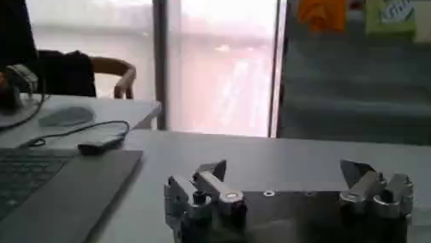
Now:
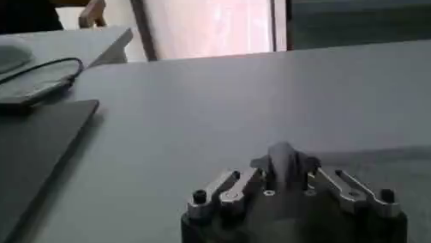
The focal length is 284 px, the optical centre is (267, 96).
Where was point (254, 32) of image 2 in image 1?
[254, 114]
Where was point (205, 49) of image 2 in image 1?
[209, 123]
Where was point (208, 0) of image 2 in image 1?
[219, 83]
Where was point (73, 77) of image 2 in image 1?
[124, 135]
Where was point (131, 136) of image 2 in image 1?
[161, 174]
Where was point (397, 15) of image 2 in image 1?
[376, 117]
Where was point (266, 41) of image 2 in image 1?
[264, 124]
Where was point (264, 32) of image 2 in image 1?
[263, 115]
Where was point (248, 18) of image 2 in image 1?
[250, 102]
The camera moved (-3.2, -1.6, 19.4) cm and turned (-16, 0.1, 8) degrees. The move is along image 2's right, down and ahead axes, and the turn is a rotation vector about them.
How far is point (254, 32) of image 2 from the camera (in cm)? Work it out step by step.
In image 1: (254, 114)
Lens distortion: small
With the camera's turn undone = (254, 114) rotated by (16, -0.1, -8) degrees = (250, 36)
Parallax in x = 250 - 254 = -4 px, too small to triangulate
Depth ≈ 156.8 cm
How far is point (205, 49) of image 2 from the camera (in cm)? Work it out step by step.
In image 1: (209, 123)
Lens distortion: small
With the camera's turn undone = (209, 123) rotated by (16, -0.1, -8) degrees = (207, 51)
Parallax in x = 207 - 205 = 2 px, too small to triangulate
Depth ≈ 162.3 cm
